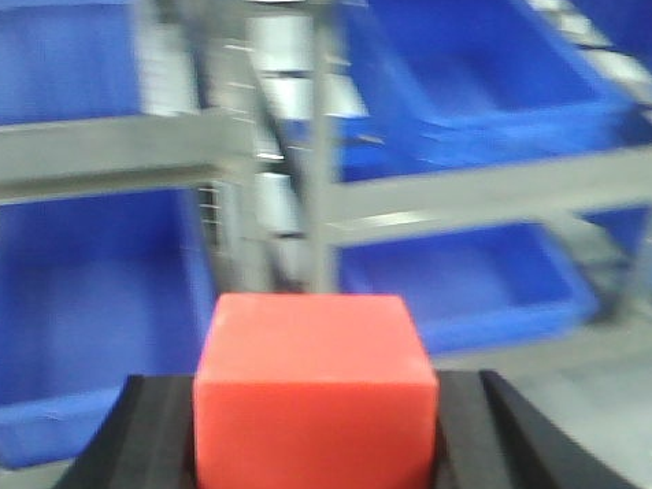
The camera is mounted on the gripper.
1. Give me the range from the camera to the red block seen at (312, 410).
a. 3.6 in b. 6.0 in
a
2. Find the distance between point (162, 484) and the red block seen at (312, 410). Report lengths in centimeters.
2.1 cm
